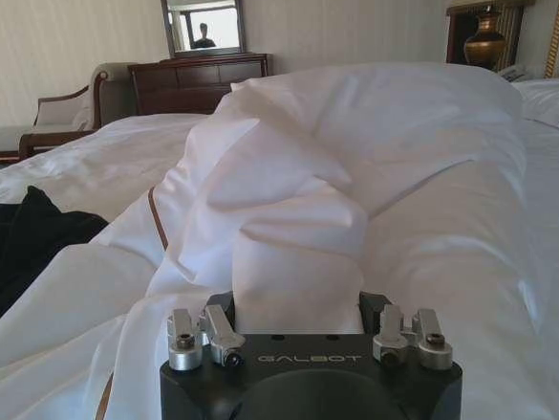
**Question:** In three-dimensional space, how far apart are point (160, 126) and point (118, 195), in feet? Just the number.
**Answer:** 2.5

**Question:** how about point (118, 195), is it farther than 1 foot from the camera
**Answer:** yes

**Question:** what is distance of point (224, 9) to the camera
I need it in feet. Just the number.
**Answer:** 10.8

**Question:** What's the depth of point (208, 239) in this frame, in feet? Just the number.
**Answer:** 0.9

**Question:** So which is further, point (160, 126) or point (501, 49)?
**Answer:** point (501, 49)

